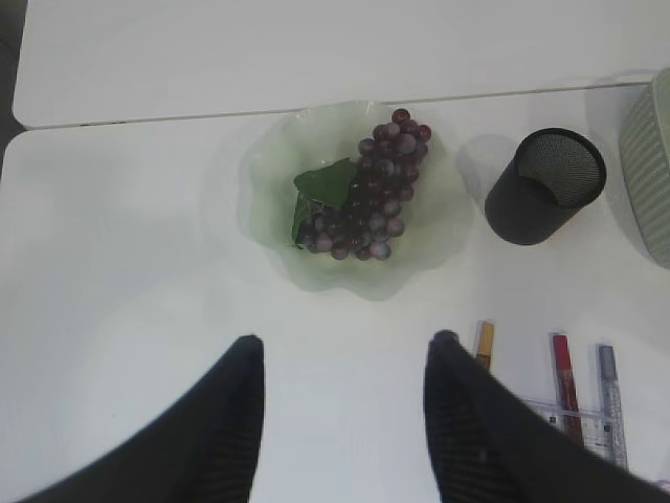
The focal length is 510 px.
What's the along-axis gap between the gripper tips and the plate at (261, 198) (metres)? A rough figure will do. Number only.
0.40
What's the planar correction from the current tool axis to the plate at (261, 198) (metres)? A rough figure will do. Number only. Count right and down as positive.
-0.08, 0.08
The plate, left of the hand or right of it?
left
